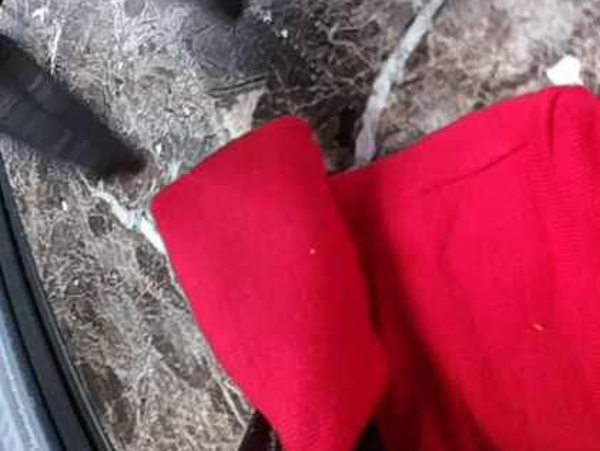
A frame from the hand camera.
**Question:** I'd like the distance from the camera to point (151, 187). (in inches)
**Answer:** 6

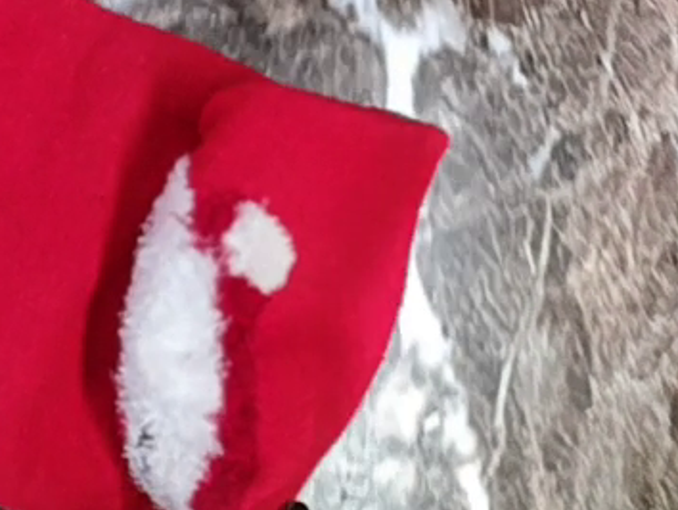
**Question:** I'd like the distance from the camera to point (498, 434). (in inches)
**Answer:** 5

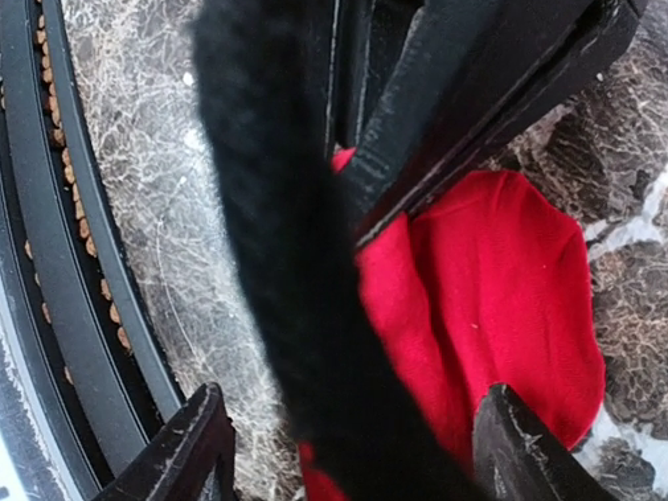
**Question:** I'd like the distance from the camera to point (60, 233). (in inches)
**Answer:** 5

